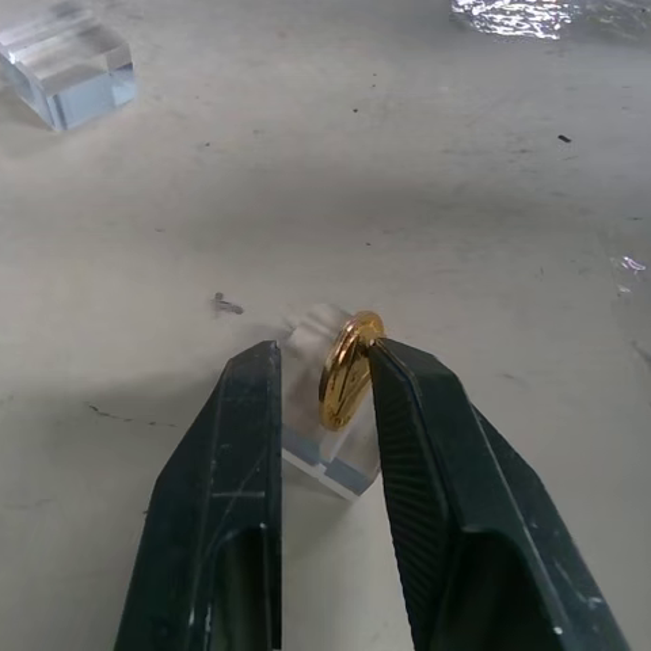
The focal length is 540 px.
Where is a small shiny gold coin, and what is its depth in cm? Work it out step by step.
Pixel: (349, 368)
Endpoints: (328, 429), (367, 311)
Span in pixels = sqrt((367 - 328)**2 + (429 - 311)**2) = 124 px
Actual span ~ 2.4 cm
Distance = focal length * actual span / span in pixels = 540 * 2.4 / 124 = 10.5 cm
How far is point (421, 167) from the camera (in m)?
0.168
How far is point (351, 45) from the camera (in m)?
0.198
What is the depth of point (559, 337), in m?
0.139
